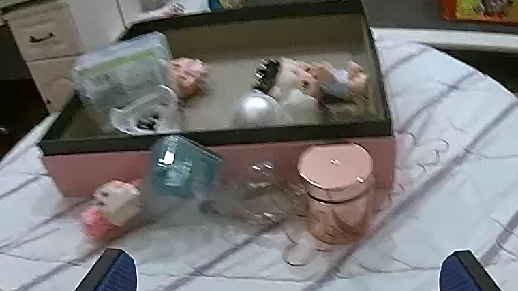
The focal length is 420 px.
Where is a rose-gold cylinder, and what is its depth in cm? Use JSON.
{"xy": [336, 175], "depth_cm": 24.5}
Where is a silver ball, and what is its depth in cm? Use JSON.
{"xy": [257, 110], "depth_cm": 31.5}
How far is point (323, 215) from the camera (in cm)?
25.3
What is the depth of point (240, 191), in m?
0.280
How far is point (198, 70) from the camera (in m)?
0.412
